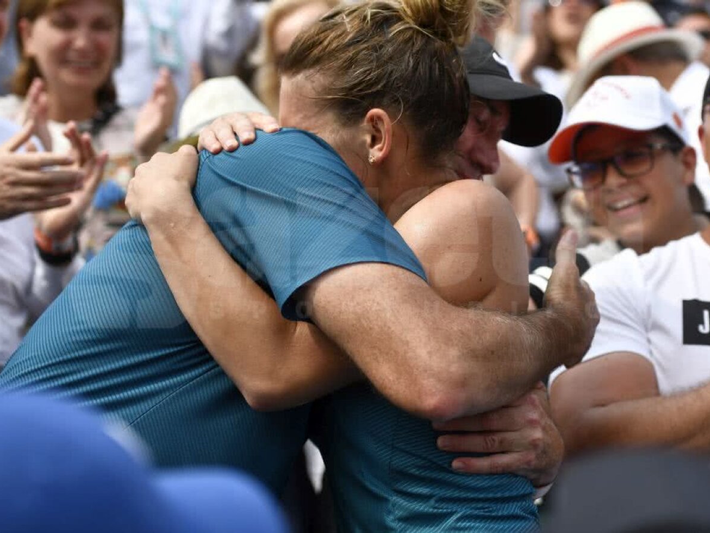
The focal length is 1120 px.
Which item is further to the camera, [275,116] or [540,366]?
[275,116]

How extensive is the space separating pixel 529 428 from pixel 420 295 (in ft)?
1.53

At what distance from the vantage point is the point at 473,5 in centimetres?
243

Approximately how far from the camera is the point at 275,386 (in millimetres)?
2047

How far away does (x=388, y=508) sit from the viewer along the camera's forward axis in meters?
2.19

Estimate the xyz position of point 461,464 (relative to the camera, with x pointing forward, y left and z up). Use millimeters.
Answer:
(2160, -207, -384)

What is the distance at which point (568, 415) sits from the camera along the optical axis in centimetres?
291

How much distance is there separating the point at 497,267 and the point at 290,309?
0.46 metres

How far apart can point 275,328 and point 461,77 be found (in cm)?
71

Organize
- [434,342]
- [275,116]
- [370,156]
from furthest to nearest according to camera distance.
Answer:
[275,116]
[370,156]
[434,342]

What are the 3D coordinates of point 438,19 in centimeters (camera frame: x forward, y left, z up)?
(234, -18, 52)

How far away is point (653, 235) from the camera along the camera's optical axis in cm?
372

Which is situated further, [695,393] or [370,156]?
[695,393]

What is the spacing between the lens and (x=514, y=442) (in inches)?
87.3

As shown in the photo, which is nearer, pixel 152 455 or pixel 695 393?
pixel 152 455

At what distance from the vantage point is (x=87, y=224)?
4.10m

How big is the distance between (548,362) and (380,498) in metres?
0.43

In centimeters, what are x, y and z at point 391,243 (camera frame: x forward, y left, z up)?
(203, -7, 4)

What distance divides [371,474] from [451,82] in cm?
82

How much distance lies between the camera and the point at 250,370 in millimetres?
2057

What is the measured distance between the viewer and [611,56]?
485cm

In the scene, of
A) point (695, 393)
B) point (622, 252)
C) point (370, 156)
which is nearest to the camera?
point (370, 156)

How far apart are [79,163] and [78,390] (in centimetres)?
182
